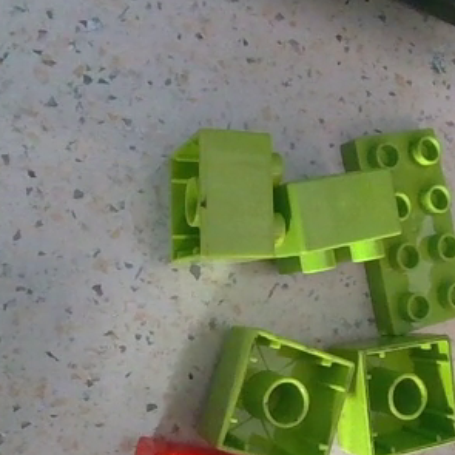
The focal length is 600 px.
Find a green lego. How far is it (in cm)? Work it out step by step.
Pixel: (278, 392)
Edges: (212, 381), (337, 418)
Span in pixels = √((337 − 212)² + (418 − 381)²) = 130 px
Real span ≈ 3.6 cm
Distance from the camera = focal length × real span ÷ span in pixels = 600 × 3.6 ÷ 130 = 16.6 cm
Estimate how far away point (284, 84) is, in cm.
19.0
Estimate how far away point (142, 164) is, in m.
0.170
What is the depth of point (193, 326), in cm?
17.3
